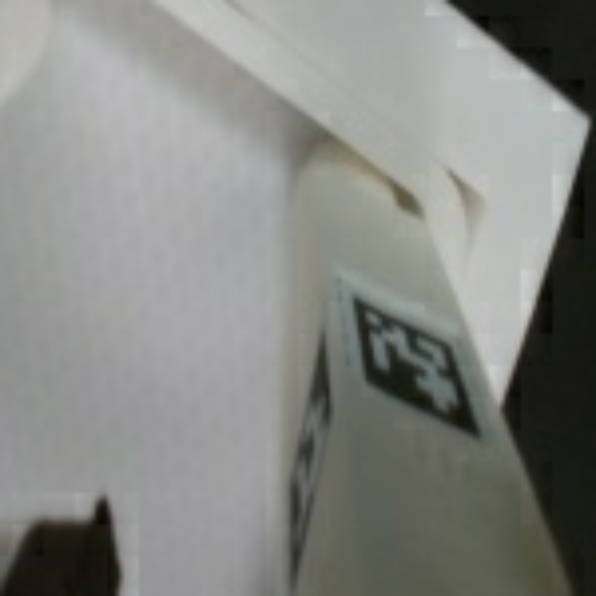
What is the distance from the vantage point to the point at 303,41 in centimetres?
15.1

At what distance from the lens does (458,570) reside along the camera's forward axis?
77mm

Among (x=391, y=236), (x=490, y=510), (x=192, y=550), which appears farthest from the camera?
(x=192, y=550)

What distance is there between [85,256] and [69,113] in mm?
24

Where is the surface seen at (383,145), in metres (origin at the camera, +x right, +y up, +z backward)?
(0.022, 0.022, -0.157)

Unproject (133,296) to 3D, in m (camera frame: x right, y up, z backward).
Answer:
(-0.049, 0.000, -0.190)

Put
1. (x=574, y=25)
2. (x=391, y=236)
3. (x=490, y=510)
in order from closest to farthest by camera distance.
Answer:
(x=490, y=510) → (x=391, y=236) → (x=574, y=25)

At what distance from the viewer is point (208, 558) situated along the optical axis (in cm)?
21.0

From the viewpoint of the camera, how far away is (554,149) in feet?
0.524

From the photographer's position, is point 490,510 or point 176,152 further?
point 176,152

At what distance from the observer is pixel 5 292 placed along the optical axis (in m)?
0.188

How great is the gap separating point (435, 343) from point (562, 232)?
0.097 metres

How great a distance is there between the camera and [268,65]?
152 mm

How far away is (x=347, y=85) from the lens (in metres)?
0.154

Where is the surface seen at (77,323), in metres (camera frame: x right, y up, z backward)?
(-0.065, -0.004, -0.191)

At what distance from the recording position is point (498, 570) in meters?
0.079

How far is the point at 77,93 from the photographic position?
0.177 metres

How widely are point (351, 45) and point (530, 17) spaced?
0.061 m

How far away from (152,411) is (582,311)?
137 millimetres

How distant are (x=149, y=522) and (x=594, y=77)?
6.22 inches

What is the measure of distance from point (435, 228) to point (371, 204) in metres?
0.018

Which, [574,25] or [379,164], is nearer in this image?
[379,164]

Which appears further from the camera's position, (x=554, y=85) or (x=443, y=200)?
(x=554, y=85)
